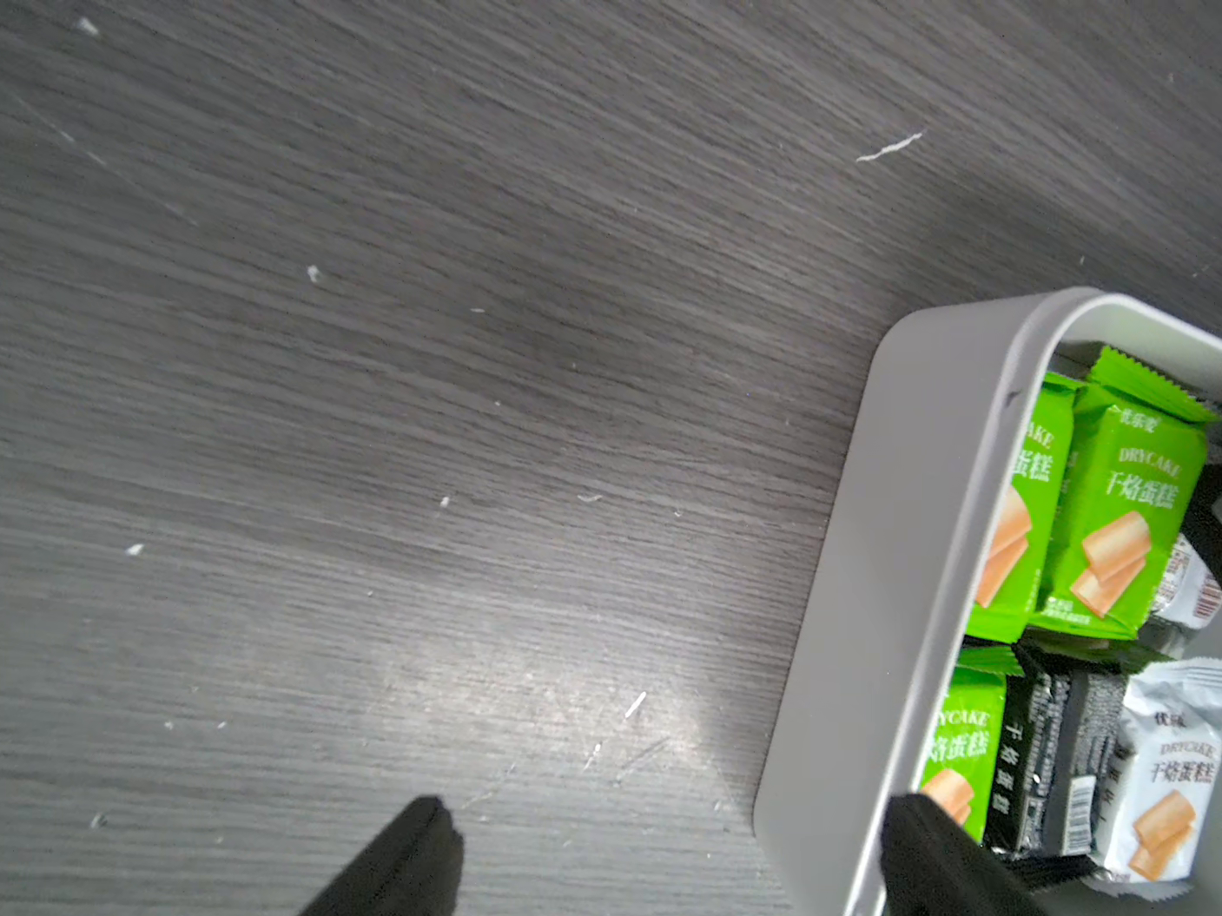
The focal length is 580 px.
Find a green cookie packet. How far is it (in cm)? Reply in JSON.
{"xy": [959, 768], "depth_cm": 17.1}
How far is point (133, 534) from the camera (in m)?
0.135
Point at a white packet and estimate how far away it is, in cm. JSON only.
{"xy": [1173, 718], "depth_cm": 20.3}
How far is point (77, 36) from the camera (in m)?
0.117
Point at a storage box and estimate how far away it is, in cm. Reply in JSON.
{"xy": [959, 363], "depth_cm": 14.5}
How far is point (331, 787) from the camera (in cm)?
15.8
